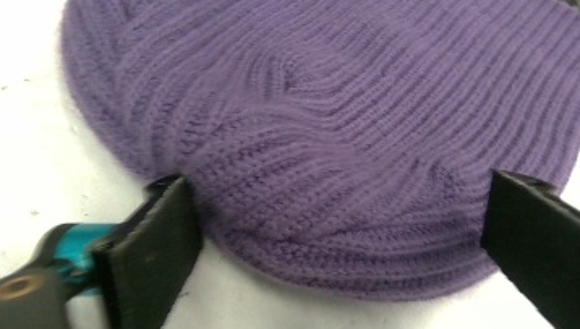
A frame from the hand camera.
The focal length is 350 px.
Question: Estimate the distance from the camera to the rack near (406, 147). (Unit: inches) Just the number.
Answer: no rack visible

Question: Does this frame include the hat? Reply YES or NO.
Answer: YES

